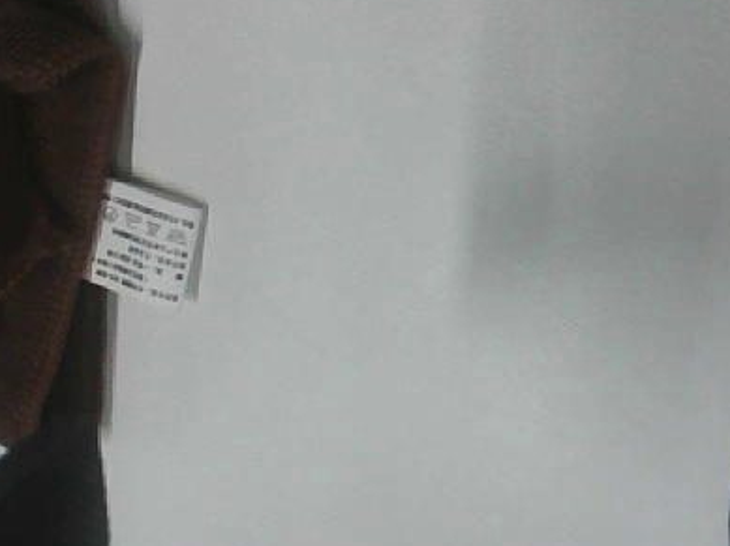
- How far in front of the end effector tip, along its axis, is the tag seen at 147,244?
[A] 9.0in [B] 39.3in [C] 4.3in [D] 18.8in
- C
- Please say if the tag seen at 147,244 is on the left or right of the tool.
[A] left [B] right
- A
